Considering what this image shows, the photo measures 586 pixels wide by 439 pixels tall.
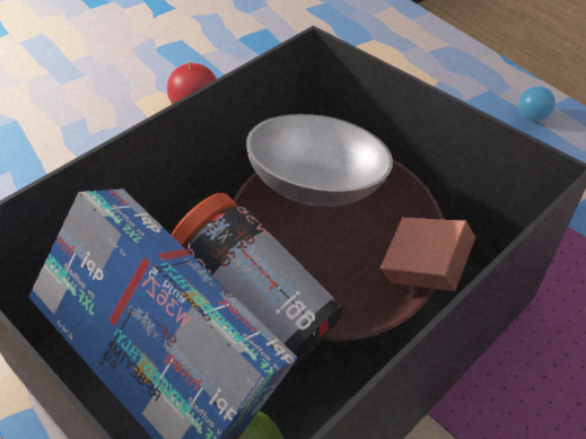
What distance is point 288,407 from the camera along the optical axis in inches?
21.94

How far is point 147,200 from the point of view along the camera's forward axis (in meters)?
0.61

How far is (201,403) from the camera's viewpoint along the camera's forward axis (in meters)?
0.40

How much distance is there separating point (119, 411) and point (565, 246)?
471 mm

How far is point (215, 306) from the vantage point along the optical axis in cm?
41.0

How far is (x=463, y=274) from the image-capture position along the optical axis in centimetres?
65.8

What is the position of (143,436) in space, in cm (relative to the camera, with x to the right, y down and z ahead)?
(-12.4, 18.0, 53.8)

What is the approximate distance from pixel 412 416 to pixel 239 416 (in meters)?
0.18

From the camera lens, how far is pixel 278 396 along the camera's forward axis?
0.56 metres

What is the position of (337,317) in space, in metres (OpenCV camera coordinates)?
(0.032, 0.072, 0.482)

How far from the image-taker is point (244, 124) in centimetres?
65.7

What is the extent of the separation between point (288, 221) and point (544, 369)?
0.27 metres

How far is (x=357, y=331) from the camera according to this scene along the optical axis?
56.1cm

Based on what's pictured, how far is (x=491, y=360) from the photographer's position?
59.5cm

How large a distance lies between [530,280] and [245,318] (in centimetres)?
28.3

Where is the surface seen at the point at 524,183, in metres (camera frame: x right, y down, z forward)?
(0.198, -0.031, 0.571)
